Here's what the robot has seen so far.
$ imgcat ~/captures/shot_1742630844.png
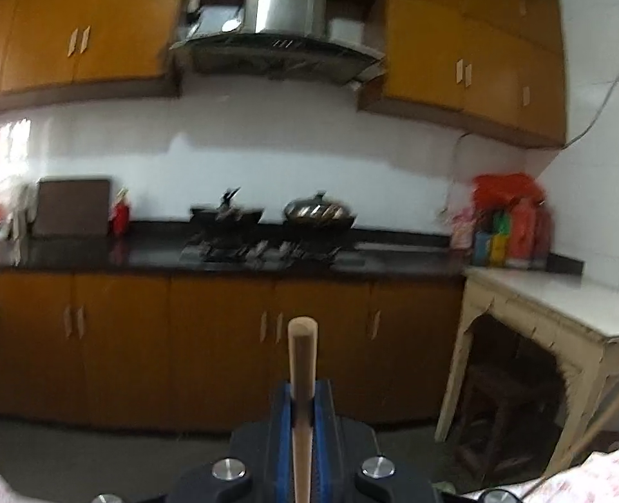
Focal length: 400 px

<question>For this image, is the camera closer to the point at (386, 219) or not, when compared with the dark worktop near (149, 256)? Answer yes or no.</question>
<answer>no</answer>
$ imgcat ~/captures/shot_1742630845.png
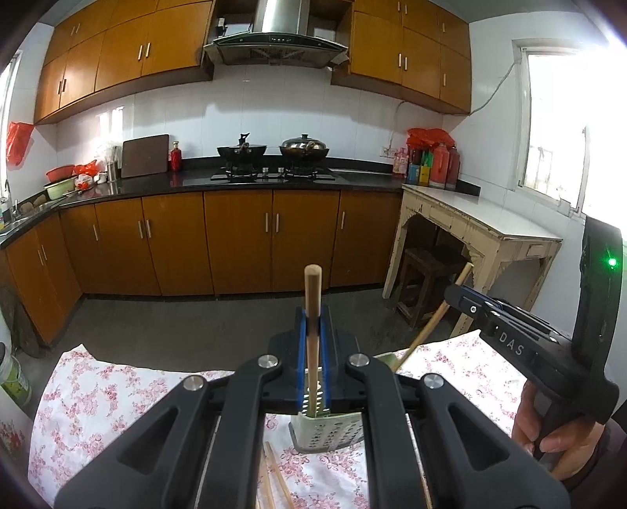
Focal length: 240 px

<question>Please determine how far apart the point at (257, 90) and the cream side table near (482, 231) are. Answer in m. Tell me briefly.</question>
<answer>Around 1.7 m, point to point.</answer>
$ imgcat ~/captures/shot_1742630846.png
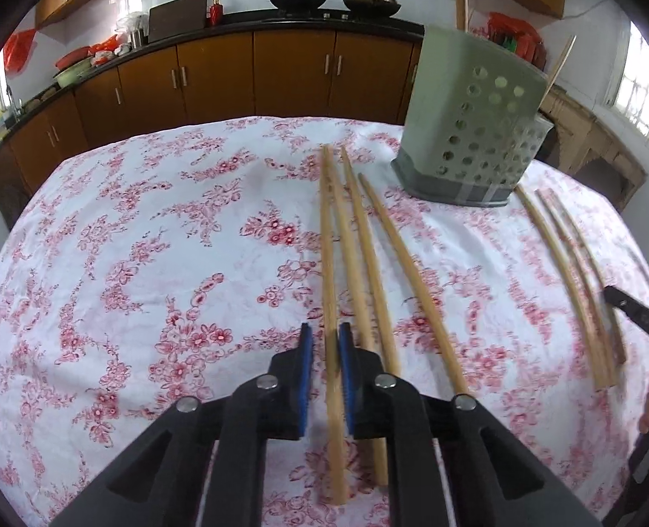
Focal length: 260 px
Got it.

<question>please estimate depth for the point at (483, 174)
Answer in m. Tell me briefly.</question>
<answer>Estimated at 0.2 m.</answer>
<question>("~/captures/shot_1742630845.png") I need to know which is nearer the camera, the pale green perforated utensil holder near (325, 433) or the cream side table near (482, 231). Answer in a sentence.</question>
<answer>The nearer one is the pale green perforated utensil holder.</answer>
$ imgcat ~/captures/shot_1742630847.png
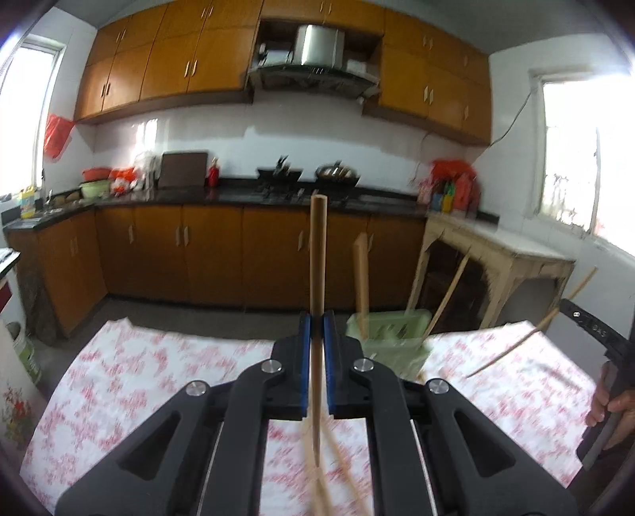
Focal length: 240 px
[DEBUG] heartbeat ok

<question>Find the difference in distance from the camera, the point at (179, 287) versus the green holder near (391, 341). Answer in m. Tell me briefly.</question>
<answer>Around 1.2 m deeper.</answer>
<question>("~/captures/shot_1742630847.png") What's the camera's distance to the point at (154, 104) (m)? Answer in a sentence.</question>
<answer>The point at (154, 104) sits about 1.3 m away.</answer>
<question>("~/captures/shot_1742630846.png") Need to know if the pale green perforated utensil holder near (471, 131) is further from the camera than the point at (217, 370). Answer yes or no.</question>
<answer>yes</answer>
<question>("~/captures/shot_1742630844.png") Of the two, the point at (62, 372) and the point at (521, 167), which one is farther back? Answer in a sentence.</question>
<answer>The point at (521, 167) is deeper.</answer>
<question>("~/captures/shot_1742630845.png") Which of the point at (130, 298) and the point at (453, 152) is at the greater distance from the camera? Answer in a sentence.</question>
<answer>It's the point at (453, 152).</answer>
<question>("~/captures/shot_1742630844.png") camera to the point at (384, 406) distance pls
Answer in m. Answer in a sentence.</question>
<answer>It's roughly 1.6 m from the lens.</answer>
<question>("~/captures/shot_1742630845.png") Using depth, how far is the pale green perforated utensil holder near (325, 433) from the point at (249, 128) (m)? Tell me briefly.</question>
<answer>approx 1.8 m</answer>
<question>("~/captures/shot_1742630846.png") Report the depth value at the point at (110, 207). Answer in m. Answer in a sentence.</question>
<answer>It's roughly 0.2 m from the lens.</answer>
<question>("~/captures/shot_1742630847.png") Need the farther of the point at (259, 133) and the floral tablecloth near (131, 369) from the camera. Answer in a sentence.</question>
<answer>It's the point at (259, 133).</answer>
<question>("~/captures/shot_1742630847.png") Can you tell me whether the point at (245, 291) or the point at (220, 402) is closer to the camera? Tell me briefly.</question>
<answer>The point at (220, 402).</answer>
